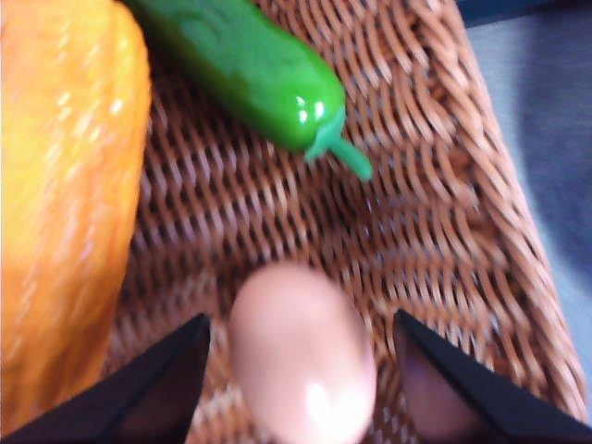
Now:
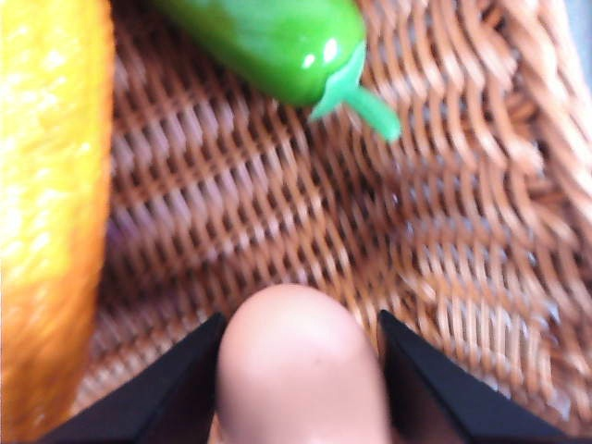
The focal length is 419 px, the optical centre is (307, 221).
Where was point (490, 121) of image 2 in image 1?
[438, 168]
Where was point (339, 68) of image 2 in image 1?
[326, 123]
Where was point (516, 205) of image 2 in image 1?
[460, 234]
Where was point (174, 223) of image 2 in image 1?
[182, 245]
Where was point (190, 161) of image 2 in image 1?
[198, 194]
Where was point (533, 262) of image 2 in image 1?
[476, 281]
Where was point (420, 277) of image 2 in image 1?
[388, 299]
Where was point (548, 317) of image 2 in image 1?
[491, 328]
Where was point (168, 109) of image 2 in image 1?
[184, 151]
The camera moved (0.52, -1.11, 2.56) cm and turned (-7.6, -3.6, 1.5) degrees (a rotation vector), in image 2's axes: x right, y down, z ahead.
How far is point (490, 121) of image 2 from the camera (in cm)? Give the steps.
Match in image 1: (438, 168)
Lens distortion: small
Without the rotation = (438, 168) rotated by (7.6, 3.6, -1.5) degrees = (469, 104)
Shift in x = 469 - 490 = -21 px
Pixels from centre = 469 - 307 = 162 px
Depth = (focal length * move right - pixels from centre * move ahead) / shift = (419 * 0.52 - 162 * 2.56) / (-21) = (217.88 - 414.72) / (-21) = -196.84 / (-21) = 9.4 cm
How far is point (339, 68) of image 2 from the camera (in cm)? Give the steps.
Match in image 1: (326, 123)
Lens distortion: small
Without the rotation = (326, 123) rotated by (7.6, 3.6, -1.5) degrees = (350, 61)
Shift in x = 350 - 339 = 11 px
Pixels from centre = 350 - 307 = 43 px
Depth = (focal length * move right - pixels from centre * move ahead) / shift = (419 * 0.52 - 43 * 2.56) / 11 = (217.88 - 110.08) / 11 = 107.8 / 11 = 9.8 cm
